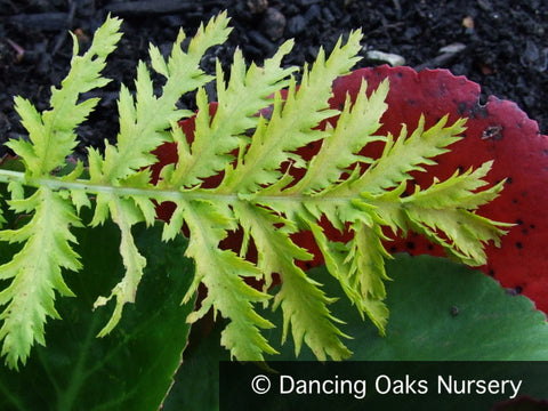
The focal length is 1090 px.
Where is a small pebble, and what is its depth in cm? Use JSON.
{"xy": [273, 23], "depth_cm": 39.3}
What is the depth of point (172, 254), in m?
0.307
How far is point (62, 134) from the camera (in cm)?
28.9
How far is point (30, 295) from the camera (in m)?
0.278
